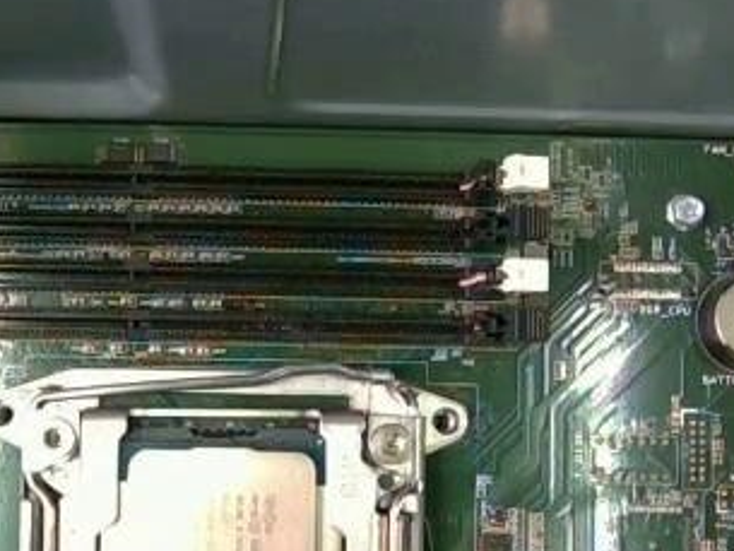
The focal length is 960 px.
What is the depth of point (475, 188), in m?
0.199
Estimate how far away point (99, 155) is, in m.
0.204
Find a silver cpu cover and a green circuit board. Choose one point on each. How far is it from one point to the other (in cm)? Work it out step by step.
Silver cpu cover: at (225, 523), depth ≈ 19.3 cm
Green circuit board: at (631, 482), depth ≈ 20.4 cm
Difference across the image ≈ 8.7 cm
Depth difference = 20.4 − 19.3 = 1.1 cm
Straight-line distance = √(difference across the image² + depth difference²) = √(8.7² + 1.1²) = 8.8 cm
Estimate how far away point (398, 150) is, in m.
0.203
